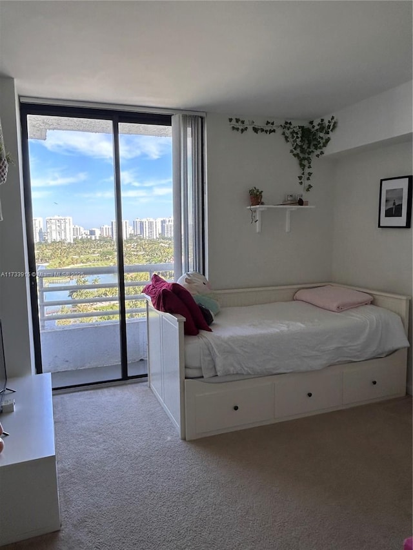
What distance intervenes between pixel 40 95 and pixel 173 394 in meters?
2.45

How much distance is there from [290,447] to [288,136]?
109 inches

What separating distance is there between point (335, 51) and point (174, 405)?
244 cm

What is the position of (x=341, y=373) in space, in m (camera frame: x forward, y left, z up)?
(2.94, -1.01, -0.73)

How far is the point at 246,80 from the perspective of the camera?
272cm

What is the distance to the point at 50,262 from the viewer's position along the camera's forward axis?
3363 millimetres

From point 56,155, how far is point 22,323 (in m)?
1.42

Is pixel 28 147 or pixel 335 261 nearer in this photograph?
pixel 28 147

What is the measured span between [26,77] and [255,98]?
167cm

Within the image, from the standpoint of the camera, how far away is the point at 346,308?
10.9 ft

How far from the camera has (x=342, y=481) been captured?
7.01 ft

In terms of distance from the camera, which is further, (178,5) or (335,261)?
(335,261)

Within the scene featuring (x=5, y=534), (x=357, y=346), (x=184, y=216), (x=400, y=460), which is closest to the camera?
(x=5, y=534)

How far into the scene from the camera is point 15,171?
9.05ft

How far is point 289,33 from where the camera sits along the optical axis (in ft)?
6.78

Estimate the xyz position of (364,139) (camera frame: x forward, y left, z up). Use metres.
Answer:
(3.26, -1.31, 1.12)

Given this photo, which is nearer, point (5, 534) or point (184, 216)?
point (5, 534)

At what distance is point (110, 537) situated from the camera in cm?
177

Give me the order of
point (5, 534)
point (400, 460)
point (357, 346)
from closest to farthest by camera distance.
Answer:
point (5, 534) → point (400, 460) → point (357, 346)

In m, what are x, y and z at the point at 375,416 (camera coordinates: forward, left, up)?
(2.87, -1.23, -1.03)

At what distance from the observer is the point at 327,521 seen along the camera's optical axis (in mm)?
1847

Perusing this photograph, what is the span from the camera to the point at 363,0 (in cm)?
179

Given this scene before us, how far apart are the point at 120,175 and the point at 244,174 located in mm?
1137
